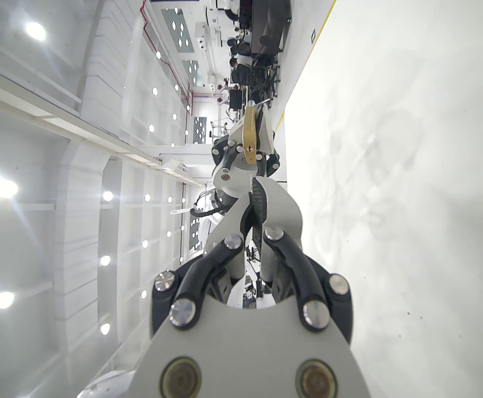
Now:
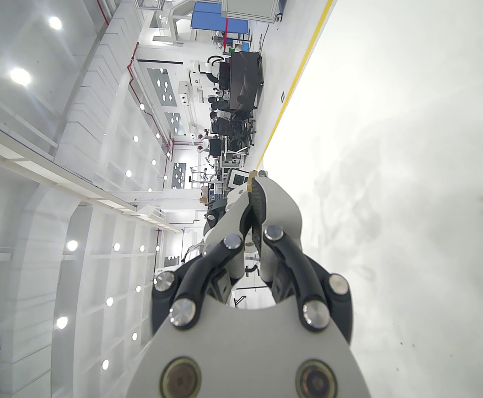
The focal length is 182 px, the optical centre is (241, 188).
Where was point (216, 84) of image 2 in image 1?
[236, 23]
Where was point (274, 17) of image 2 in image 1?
out of view
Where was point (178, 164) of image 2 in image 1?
[198, 118]
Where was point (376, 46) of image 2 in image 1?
out of view
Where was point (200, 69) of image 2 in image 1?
[218, 5]
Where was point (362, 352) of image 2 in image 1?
[366, 313]
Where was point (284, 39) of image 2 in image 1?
out of view
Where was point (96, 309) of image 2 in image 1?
[134, 249]
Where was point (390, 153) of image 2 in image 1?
[437, 106]
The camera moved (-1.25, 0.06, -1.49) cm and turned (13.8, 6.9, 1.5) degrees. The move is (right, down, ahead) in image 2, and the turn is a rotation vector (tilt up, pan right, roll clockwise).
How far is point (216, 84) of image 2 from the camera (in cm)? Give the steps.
Match in image 1: (236, 23)
Lens distortion: too large to triangulate
Depth by eye ≈ 390.5 cm
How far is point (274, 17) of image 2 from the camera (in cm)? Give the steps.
Match in image 1: out of view, so can't triangulate
Depth by eye ≈ 238.4 cm
